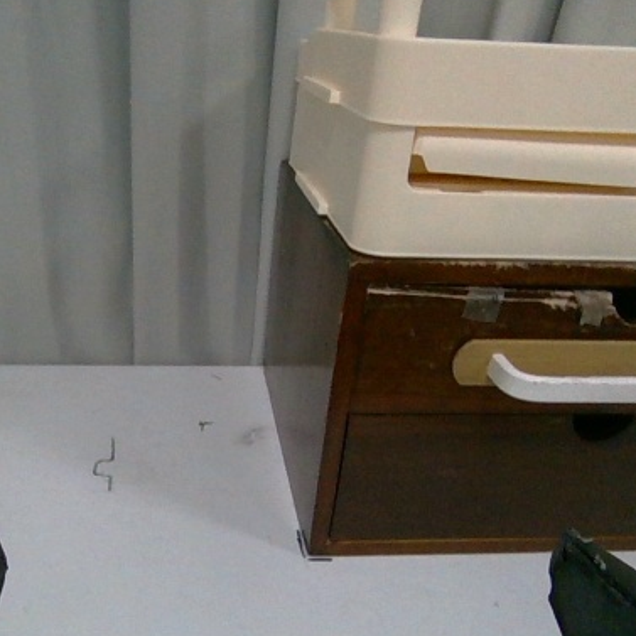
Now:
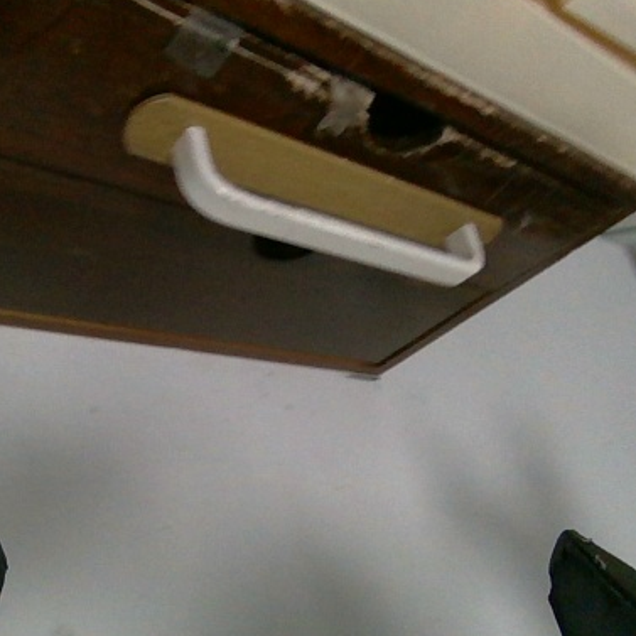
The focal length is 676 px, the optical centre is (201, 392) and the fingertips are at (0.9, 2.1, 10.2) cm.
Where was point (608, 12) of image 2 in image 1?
out of view
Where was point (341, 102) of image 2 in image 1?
[589, 304]
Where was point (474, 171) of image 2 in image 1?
out of view
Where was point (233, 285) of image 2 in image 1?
[578, 475]
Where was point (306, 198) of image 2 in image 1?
[594, 370]
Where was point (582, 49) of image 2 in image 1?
out of view
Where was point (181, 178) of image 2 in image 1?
[498, 383]
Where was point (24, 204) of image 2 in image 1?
[403, 444]
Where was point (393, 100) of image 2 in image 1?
[628, 290]
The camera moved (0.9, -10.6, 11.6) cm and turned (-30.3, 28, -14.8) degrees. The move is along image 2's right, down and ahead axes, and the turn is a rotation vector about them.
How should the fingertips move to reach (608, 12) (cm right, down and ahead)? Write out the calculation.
In image 1: out of view, so can't triangulate
Estimated depth ≈ 23.1 cm
Right of the camera ≈ 14.1 cm
Down from the camera ≈ -13.2 cm
From the fingertips = (right, down, depth) - fingertips = (14.1, -13.2, 23.1) - (0.9, 2.1, 10.2) = (13.2, -15.3, 12.9) cm
Between the fingers? no
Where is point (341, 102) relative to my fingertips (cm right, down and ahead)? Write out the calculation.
In image 1: (589, 304)
Lens distortion: small
With the camera's turn undone = (589, 304) rotated by (30.3, -28, 14.8) degrees = (310, -7)
Shift in y = -7 - 102 = -109 px
Pixels from centre = -7 - 392 = -399 px
Depth = (focal length · move down - pixels from centre · move ahead) / shift = (676 · (-10.6) - (-399) · 11.6) / (-109) = (-7165.6 - (-4628.4)) / (-109) = -2537.2 / (-109) = 23.3 cm
Right of the camera = (x - centre x) · depth / focal length = (341 - 201) · 23.3 / 676 = 4.8 cm
Down from the camera = (y - centre y) · depth / focal length = (102 - 392) · 23.3 / 676 = -10.0 cm
From the fingertips = (right, down, depth) - fingertips = (4.8, -10.0, 23.3) - (0.9, 2.1, 10.2) = (3.9, -12.1, 13.1) cm
Between the fingers? no
